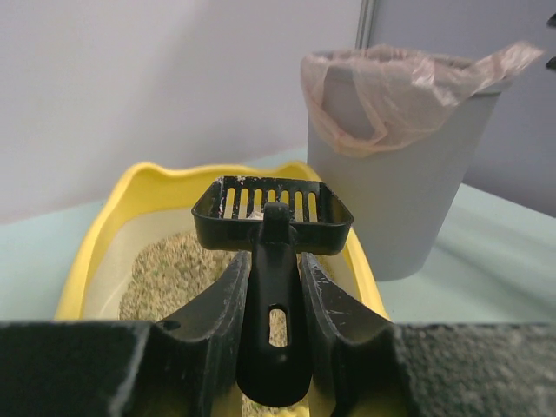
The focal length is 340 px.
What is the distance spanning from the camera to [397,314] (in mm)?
421

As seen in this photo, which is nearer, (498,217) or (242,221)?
(242,221)

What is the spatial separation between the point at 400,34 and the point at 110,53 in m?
0.672

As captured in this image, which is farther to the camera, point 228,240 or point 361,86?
point 361,86

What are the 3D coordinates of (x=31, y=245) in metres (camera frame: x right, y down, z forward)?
(-0.370, 0.050, 0.498)

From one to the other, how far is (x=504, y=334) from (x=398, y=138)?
1.070 feet

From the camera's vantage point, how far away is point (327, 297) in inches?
3.80

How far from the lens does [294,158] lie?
0.847 metres

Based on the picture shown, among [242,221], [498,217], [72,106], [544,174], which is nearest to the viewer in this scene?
[242,221]

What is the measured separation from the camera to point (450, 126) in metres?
0.343

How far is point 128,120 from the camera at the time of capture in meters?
0.608

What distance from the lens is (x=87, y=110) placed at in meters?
0.559

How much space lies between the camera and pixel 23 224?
1.781 ft

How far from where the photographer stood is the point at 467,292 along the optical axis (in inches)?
18.20

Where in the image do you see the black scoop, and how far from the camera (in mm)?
[272, 217], 164 mm

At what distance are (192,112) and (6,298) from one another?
44.2 centimetres

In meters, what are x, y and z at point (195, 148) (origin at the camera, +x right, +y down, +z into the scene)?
(-0.183, -0.134, 0.727)

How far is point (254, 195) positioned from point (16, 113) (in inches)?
17.59
